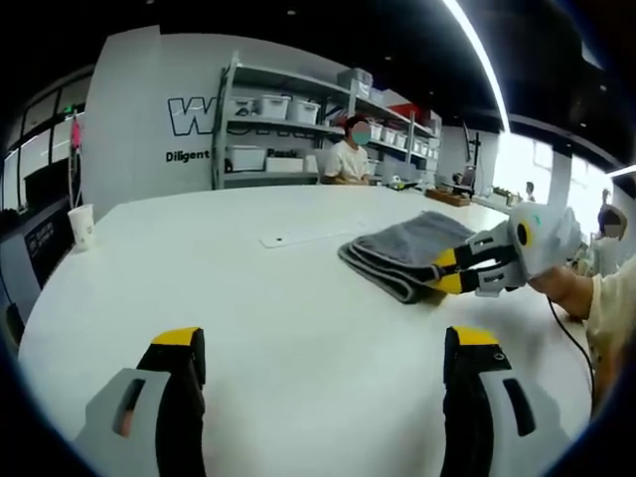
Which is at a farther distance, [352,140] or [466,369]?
[352,140]

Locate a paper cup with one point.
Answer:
(81, 228)

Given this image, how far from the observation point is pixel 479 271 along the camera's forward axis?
0.194m

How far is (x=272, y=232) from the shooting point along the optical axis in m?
0.411

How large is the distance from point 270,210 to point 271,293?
0.367 meters

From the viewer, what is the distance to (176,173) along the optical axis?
188.9cm

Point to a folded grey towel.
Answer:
(402, 250)

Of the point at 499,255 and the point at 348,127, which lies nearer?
the point at 499,255

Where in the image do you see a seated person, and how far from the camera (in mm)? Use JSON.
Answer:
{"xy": [348, 159], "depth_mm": 1745}

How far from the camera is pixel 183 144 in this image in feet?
5.968

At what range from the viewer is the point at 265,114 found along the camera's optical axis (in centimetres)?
174.5

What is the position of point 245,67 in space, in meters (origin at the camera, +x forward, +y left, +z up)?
(1.404, 0.720, 1.617)

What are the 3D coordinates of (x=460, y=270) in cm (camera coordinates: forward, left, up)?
(21.5, -16.9, -4.0)

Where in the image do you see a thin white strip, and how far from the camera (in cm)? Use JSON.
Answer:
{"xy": [298, 238], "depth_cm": 38.9}

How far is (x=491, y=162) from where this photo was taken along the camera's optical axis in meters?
4.149

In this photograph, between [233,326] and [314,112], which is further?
[314,112]

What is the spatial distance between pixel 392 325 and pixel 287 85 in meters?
2.777

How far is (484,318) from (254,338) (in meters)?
0.273

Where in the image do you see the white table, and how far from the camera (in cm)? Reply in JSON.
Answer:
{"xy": [248, 298], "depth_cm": 21.8}

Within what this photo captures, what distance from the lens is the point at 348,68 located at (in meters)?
2.678

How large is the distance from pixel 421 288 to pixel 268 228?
12.41 inches

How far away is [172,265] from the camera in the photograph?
250mm
